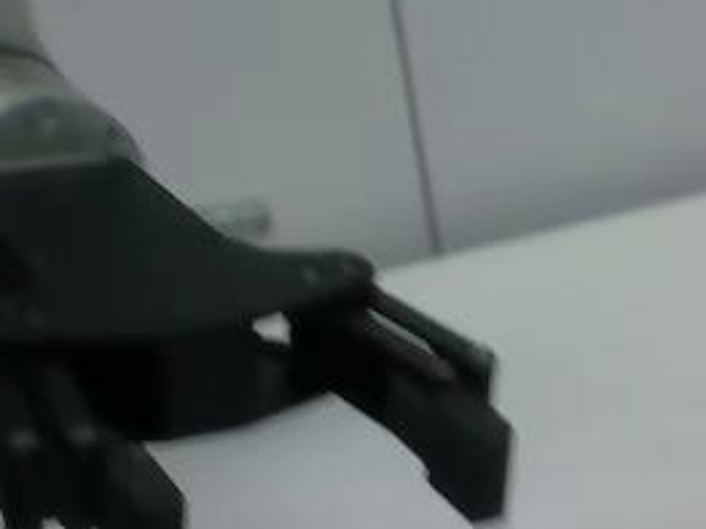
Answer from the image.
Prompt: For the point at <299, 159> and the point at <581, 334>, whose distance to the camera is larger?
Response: the point at <299, 159>

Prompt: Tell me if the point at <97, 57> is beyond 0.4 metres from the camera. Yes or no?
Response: yes

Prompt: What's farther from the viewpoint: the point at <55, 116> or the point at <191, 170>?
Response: the point at <191, 170>

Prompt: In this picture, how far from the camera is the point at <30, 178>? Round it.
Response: about 0.43 metres

